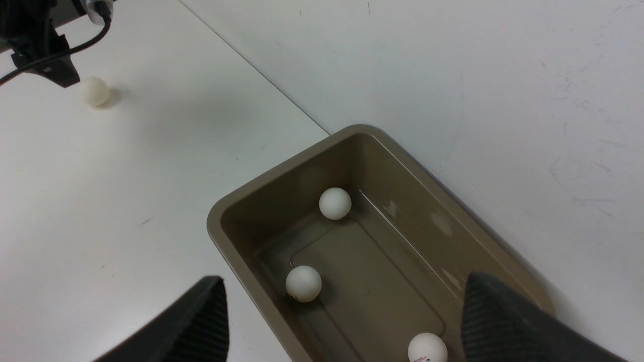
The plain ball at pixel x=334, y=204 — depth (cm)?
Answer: 55.1 centimeters.
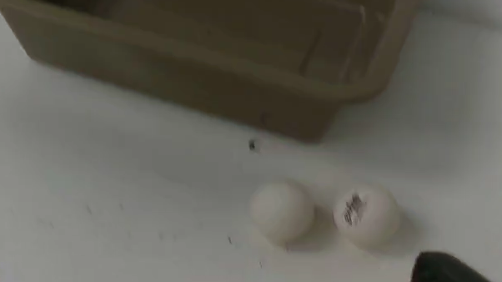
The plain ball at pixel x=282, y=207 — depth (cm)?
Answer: 46.7 centimeters.
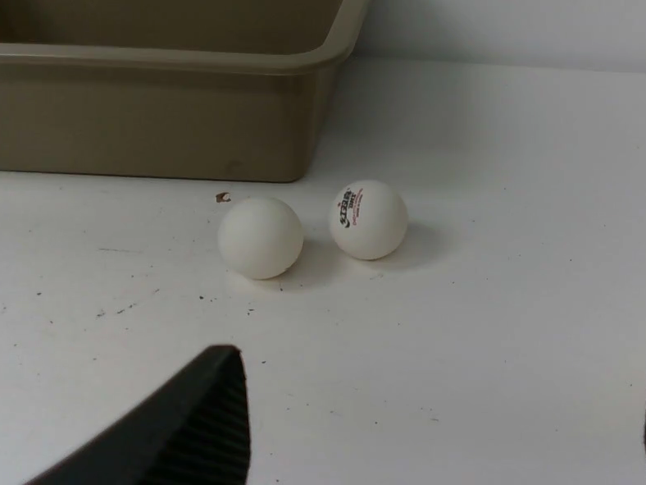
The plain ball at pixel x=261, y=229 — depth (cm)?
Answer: 35.1 centimeters.
